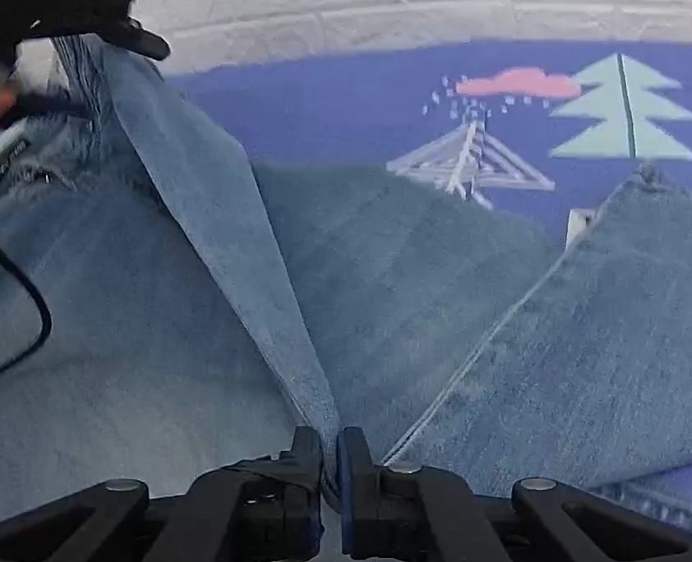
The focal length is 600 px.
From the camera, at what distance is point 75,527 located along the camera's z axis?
0.075 meters

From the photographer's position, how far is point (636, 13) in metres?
0.463

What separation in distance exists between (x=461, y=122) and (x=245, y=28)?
1.165 ft

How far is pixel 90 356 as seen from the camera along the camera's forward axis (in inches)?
9.93

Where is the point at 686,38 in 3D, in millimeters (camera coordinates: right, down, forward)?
(310, -220, 457)

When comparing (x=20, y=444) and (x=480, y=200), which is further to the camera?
(x=480, y=200)

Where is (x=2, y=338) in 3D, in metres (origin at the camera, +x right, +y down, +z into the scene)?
(-0.173, 0.029, 0.271)

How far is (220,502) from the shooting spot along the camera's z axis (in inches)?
3.28

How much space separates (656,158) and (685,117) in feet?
0.194

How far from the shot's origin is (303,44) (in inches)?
23.87

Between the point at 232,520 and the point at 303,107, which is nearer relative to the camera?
the point at 232,520

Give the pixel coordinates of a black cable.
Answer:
(30,285)

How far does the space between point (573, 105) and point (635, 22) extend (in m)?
0.199

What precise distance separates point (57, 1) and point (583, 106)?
31.5 centimetres

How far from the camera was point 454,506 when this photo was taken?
8.3cm

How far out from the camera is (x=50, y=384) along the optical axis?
0.804 feet

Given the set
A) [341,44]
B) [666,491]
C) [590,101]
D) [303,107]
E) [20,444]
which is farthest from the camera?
[341,44]

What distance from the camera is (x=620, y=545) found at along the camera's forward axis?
72mm
